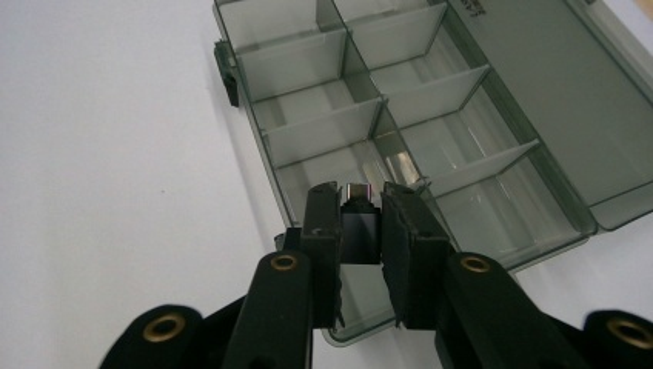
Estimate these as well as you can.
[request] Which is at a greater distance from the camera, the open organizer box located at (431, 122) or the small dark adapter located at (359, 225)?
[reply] My answer is the open organizer box.
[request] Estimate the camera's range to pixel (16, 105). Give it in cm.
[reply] I'd estimate 20.8 centimeters.
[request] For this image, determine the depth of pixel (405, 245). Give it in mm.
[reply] 73 millimeters or so.
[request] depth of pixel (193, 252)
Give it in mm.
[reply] About 179 millimeters.
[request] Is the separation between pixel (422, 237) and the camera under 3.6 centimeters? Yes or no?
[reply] no
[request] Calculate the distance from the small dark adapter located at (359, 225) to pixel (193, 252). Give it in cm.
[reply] Roughly 12.1 centimeters.
